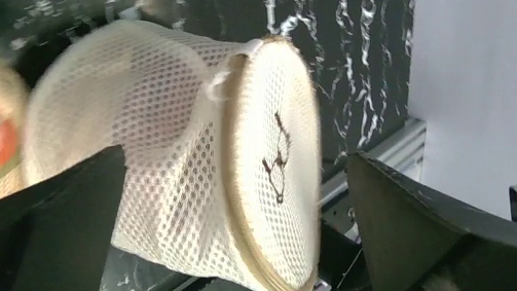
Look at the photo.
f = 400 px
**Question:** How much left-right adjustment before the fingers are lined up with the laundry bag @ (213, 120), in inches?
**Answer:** 0.5 in to the left

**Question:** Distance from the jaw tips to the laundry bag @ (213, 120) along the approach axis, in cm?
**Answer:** 4.2 cm

